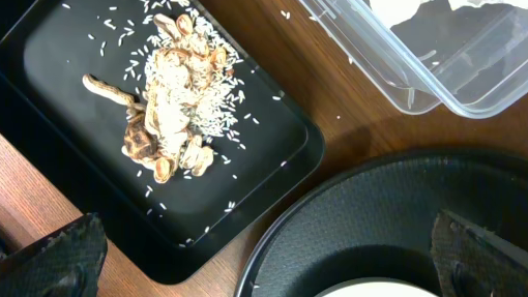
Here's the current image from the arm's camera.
How far off are the gripper fingertips from the shallow black tray at (x=18, y=52)?
Options: 111.4cm | 58.5cm | 30.7cm
Answer:
30.7cm
